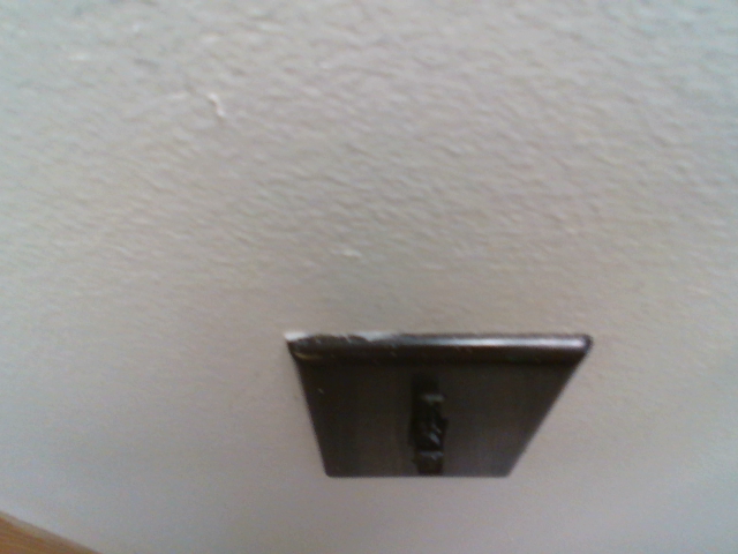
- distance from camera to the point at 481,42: 3.7 inches.
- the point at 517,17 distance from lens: 3.6 inches.
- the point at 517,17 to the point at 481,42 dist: 0.2 inches.
